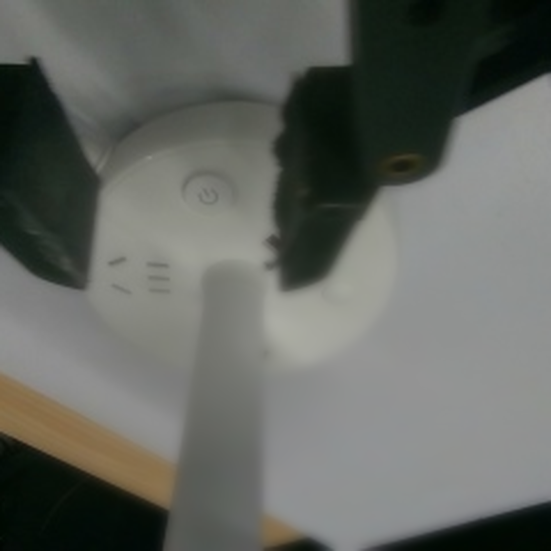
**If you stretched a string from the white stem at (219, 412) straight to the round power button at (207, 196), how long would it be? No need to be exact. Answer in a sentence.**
The 3D distance between the white stem at (219, 412) and the round power button at (207, 196) comes to 7 centimeters.

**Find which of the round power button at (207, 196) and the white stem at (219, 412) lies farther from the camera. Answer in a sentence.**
Between the white stem at (219, 412) and the round power button at (207, 196), the one that lies farther from the camera is the round power button.

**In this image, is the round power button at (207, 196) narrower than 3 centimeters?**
yes

